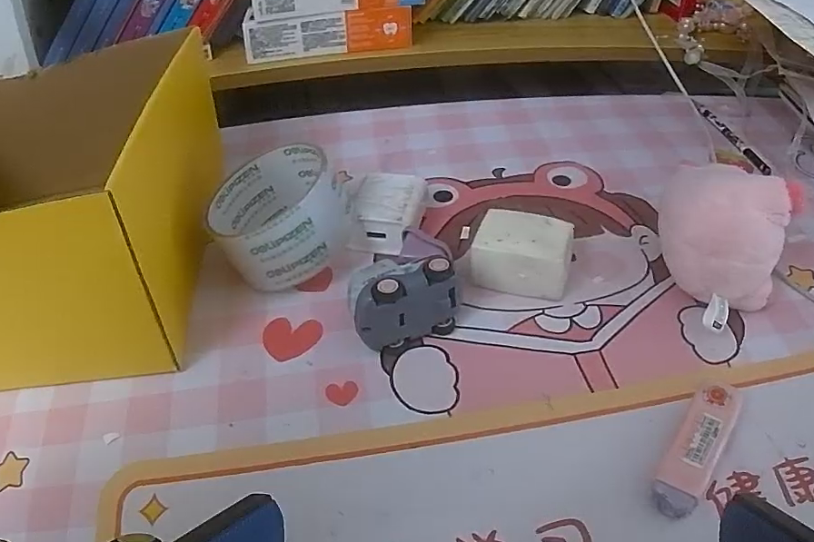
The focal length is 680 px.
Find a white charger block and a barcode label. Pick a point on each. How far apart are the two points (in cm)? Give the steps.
White charger block: at (518, 252), depth ≈ 37.0 cm
Barcode label: at (709, 424), depth ≈ 30.8 cm
Difference across the image ≈ 12.5 cm
Depth difference = 37.0 - 30.8 = 6.2 cm
Straight-line distance = sqrt(difference across the image^2 + depth difference^2) = sqrt(12.5^2 + 6.2^2) = 14.0 cm
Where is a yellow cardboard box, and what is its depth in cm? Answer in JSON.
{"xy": [23, 235], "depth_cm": 25.5}
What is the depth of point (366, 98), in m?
0.58
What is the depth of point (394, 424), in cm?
32.4
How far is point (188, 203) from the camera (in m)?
0.38
